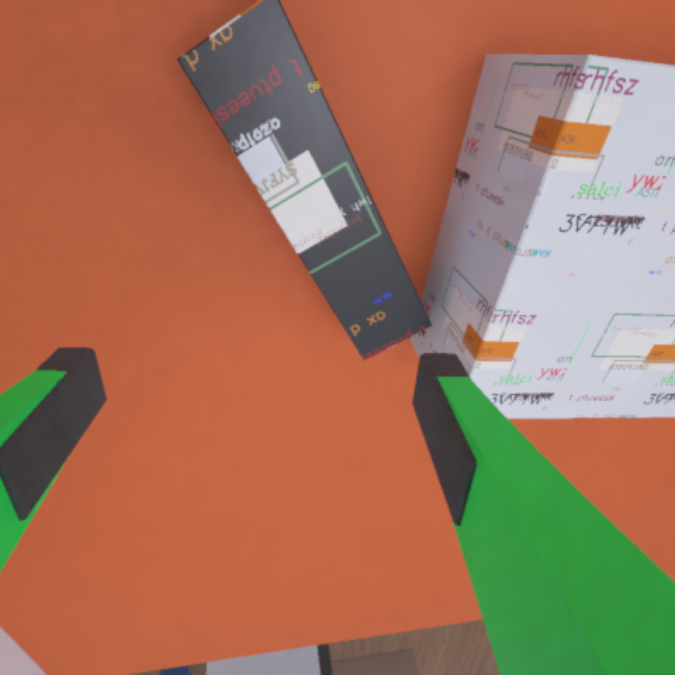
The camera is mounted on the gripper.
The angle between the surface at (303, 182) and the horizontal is 0 degrees.
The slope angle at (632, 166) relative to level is 0 degrees.
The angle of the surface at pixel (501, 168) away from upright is 0 degrees.
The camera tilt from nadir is 35 degrees.
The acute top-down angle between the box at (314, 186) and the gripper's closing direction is 60 degrees.
